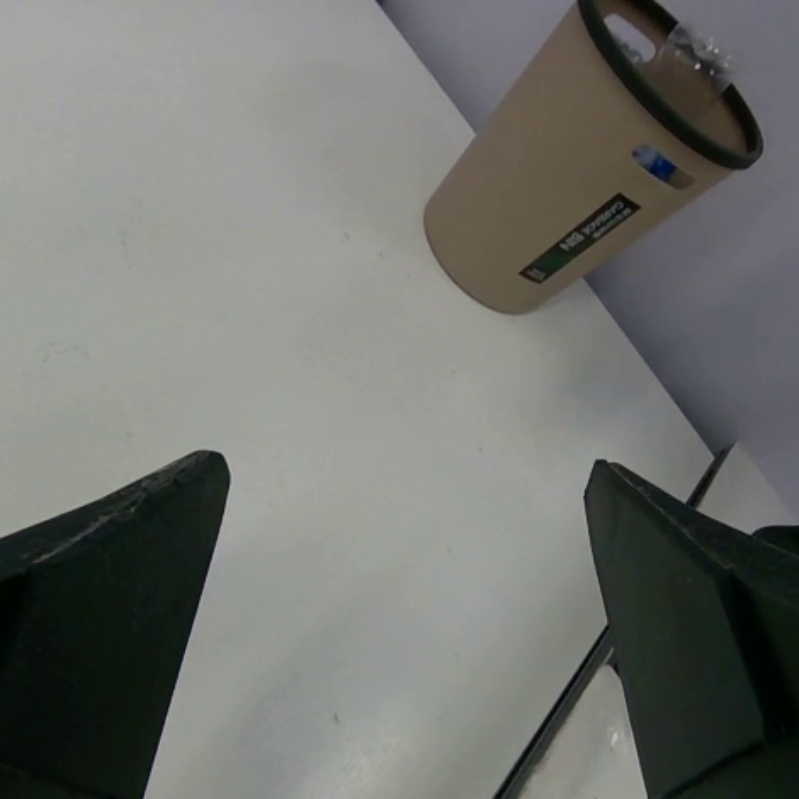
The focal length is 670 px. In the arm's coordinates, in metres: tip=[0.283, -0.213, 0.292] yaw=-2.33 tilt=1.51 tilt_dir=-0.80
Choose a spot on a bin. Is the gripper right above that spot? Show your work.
Bin: pixel (556, 186)
Where the gripper would land: (121, 691)
Error right in the picture ≈ 0.200 m
Error up in the picture ≈ 0.376 m
Picture right, in the arm's axes = (cos(yaw), sin(yaw)) = (cos(-2.33), sin(-2.33)) = (-0.688, -0.725)
Picture up, in the arm's axes = (-sin(yaw), cos(yaw)) = (0.725, -0.688)
Move = error right * picture right + error up * picture up = 0.200 * (-0.688, -0.725) + 0.376 * (0.725, -0.688) = (0.135, -0.404) m
Goal = tip + move = (0.283, -0.213) + (0.135, -0.404) = (0.418, -0.617) m
Length of the move = sqrt(0.135^2 + (-0.404)^2) = 0.426 m
Lined up (within 0.02 m)? 0.426 >= 0.02, so no
